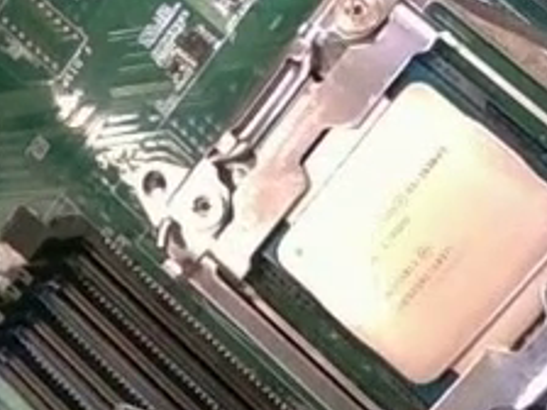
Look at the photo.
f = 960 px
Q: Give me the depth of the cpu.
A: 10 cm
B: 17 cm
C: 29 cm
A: B
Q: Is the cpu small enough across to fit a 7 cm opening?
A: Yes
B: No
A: A
